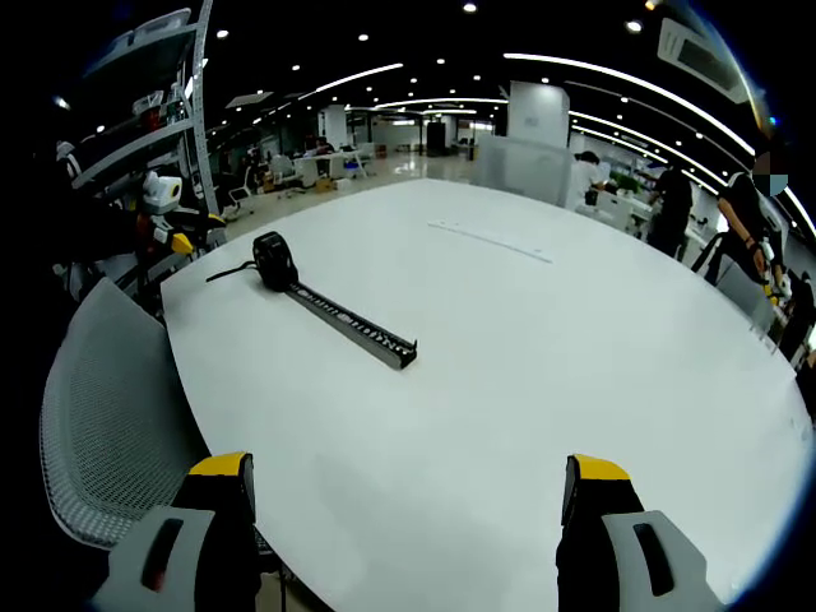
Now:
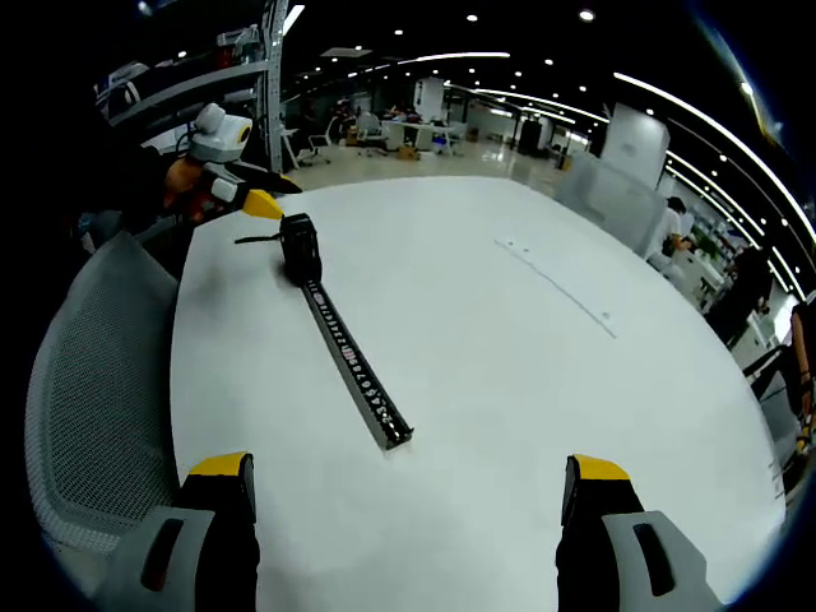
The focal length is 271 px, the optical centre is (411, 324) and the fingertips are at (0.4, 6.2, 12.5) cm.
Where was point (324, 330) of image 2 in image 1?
[318, 312]
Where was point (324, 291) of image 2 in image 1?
[305, 287]
